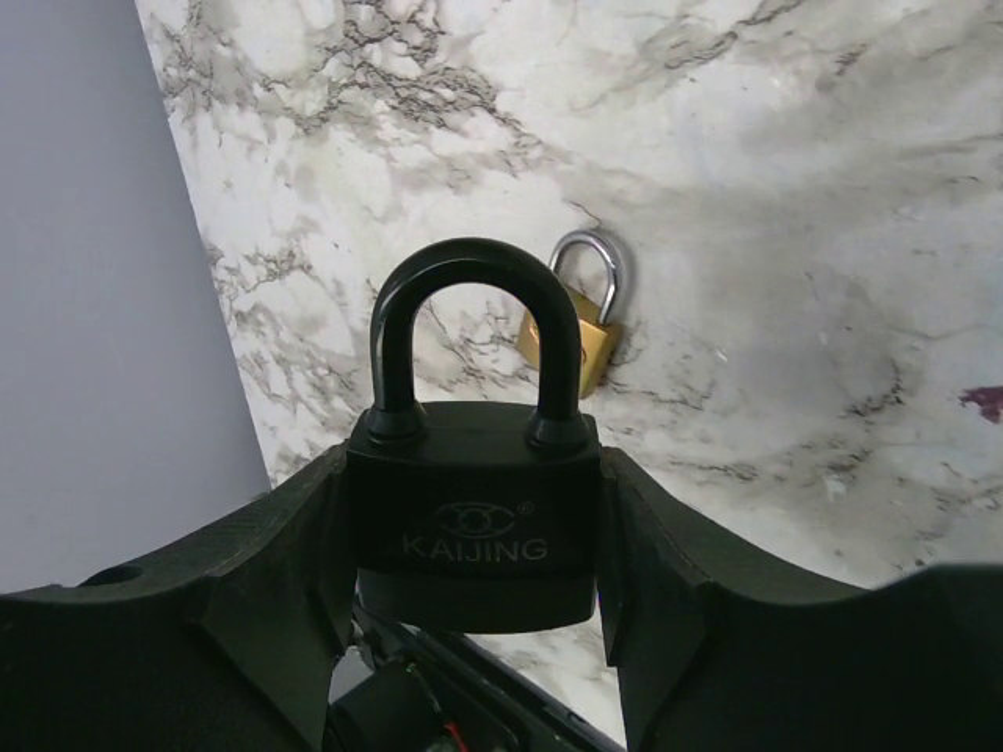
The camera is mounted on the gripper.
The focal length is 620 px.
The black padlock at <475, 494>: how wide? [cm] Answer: That'd be about 5.3 centimeters.
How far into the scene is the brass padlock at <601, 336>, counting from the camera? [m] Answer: I'd estimate 0.209 meters.
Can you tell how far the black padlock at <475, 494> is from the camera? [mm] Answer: Roughly 124 millimeters.
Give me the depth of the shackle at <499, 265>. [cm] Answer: The depth is 11.2 centimeters.
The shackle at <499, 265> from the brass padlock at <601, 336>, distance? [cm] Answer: I'd say 10.2 centimeters.
